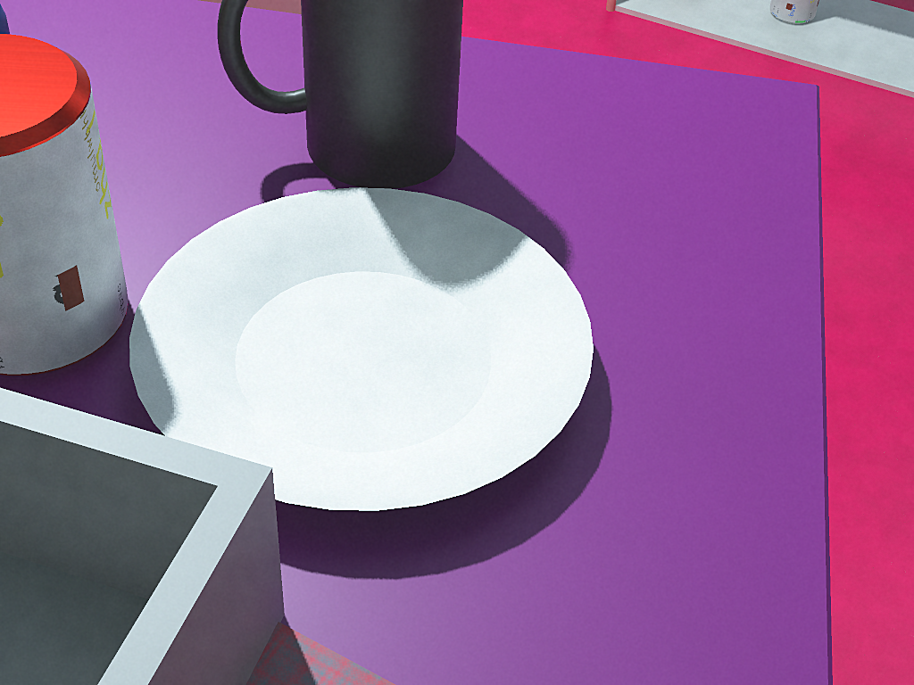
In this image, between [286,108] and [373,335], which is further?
[286,108]

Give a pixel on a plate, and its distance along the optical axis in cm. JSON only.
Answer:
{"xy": [363, 346], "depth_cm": 52.5}

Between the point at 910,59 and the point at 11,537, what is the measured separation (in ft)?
6.843

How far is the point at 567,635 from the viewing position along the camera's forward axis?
439mm

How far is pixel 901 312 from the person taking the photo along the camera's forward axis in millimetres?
1796

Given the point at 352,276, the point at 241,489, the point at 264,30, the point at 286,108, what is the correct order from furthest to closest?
1. the point at 264,30
2. the point at 286,108
3. the point at 352,276
4. the point at 241,489

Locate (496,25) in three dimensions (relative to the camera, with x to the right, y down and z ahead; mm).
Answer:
(68, -543, 2276)

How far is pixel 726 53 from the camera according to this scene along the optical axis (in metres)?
2.244

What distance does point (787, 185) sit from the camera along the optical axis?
61.9 centimetres

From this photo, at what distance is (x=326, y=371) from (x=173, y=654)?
18.3 centimetres

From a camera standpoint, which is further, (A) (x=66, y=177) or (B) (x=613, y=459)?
(B) (x=613, y=459)

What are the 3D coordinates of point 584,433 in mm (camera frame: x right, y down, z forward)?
(48, 35, 503)

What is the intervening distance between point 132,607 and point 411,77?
25.4cm

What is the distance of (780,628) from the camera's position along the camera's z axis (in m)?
0.444

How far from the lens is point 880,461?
1602 mm

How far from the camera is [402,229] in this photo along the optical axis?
22.24 inches

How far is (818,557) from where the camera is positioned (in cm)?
46.6

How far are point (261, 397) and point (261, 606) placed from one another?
0.110 meters
